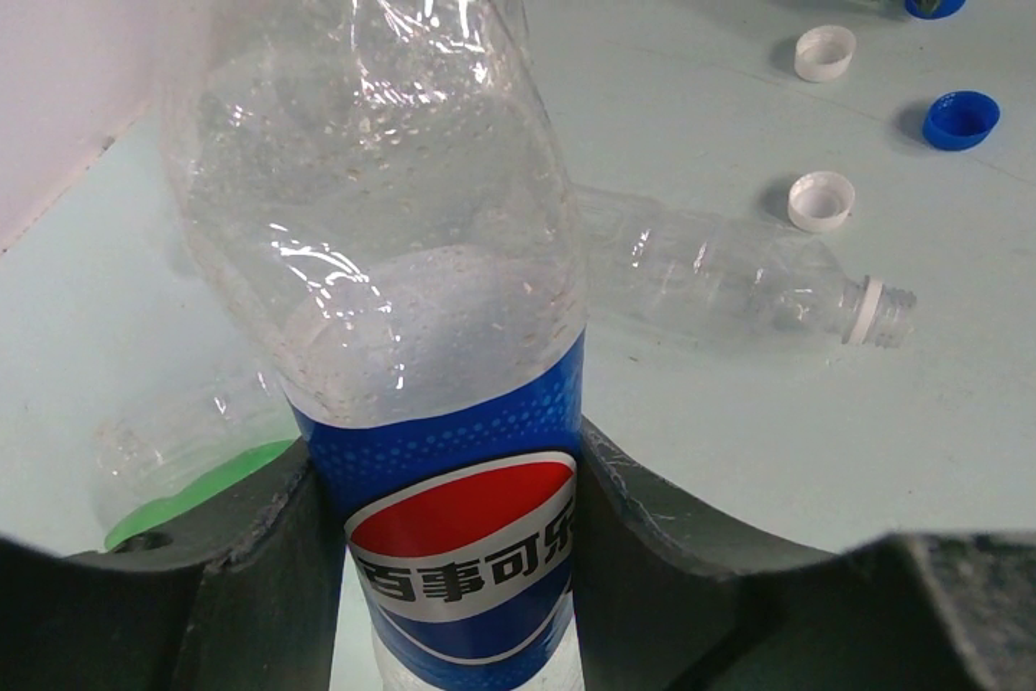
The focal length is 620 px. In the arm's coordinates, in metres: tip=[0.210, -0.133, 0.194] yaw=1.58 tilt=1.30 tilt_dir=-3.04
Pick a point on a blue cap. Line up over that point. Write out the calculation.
Blue cap: pixel (964, 114)
Where the gripper would land: (461, 420)
Offset right in the picture ≈ 0.219 m
Offset up in the picture ≈ 0.200 m
Picture right, in the arm's axes = (cos(yaw), sin(yaw)) = (cos(1.58), sin(1.58)) = (-0.009, 1.000)
Picture up, in the arm's axes = (-sin(yaw), cos(yaw)) = (-1.000, -0.009)
Move = offset right · picture right + offset up · picture up = 0.219 · (-0.009, 1.000) + 0.200 · (-1.000, -0.009) = (-0.202, 0.217) m
Goal = tip + move = (0.210, -0.133) + (-0.202, 0.217) = (0.008, 0.084) m
Length of the move = √((-0.202)² + 0.217²) = 0.296 m
Already lined up (within 0.02 m)? 0.296 ≥ 0.02, so no
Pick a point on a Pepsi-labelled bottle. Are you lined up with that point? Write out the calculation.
Pepsi-labelled bottle: pixel (367, 173)
Where the gripper would land: (461, 420)
Offset right in the picture ≈ 0.015 m (measured parallel to the ground, though from here the point appears left of the landing spot)
Offset up in the picture ≈ 0.011 m
Picture right, in the arm's axes = (cos(yaw), sin(yaw)) = (cos(1.58), sin(1.58)) = (-0.009, 1.000)
Picture up, in the arm's axes = (-sin(yaw), cos(yaw)) = (-1.000, -0.009)
Move = offset right · picture right + offset up · picture up = 0.015 · (-0.009, 1.000) + 0.011 · (-1.000, -0.009) = (-0.011, 0.015) m
Goal = tip + move = (0.210, -0.133) + (-0.011, 0.015) = (0.199, -0.118) m
Length of the move = √((-0.011)² + 0.015²) = 0.019 m
Lined up (within 0.02 m)? 0.019 < 0.02, so yes
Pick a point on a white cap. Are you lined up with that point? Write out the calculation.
White cap: pixel (825, 46)
Where the gripper would land: (461, 420)
Offset right in the picture ≈ 0.165 m
Offset up in the picture ≈ 0.267 m
Picture right, in the arm's axes = (cos(yaw), sin(yaw)) = (cos(1.58), sin(1.58)) = (-0.009, 1.000)
Picture up, in the arm's axes = (-sin(yaw), cos(yaw)) = (-1.000, -0.009)
Move = offset right · picture right + offset up · picture up = 0.165 · (-0.009, 1.000) + 0.267 · (-1.000, -0.009) = (-0.268, 0.163) m
Goal = tip + move = (0.210, -0.133) + (-0.268, 0.163) = (-0.058, 0.030) m
Length of the move = √((-0.268)² + 0.163²) = 0.314 m
Lined up (within 0.02 m)? 0.314 ≥ 0.02, so no
